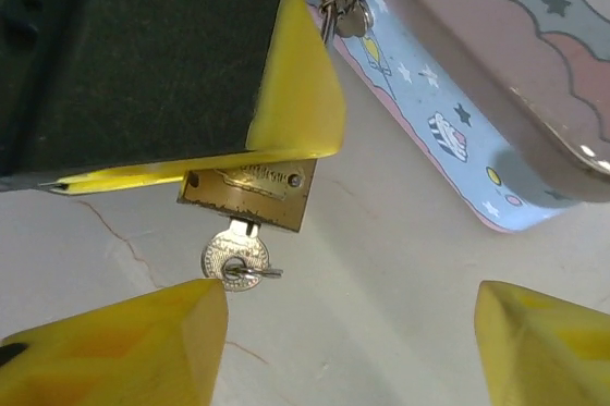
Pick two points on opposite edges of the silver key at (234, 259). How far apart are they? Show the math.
Physical size: about 1.6 cm
Opposite edges: (205, 274), (264, 244)
Apparent size = sqrt((264 - 205)^2 + (274 - 244)^2) = 66 px
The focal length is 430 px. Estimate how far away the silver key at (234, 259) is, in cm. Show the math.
Depth = focal length * physical size / apparent size = 430 * 1.6 / 66 = 10.4 cm
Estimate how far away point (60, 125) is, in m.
0.061
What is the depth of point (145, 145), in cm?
6.7
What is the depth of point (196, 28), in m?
0.073
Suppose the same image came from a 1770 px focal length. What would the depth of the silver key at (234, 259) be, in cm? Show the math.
Depth = focal length * physical size / apparent size = 1770 * 1.6 / 66 = 42.9 cm
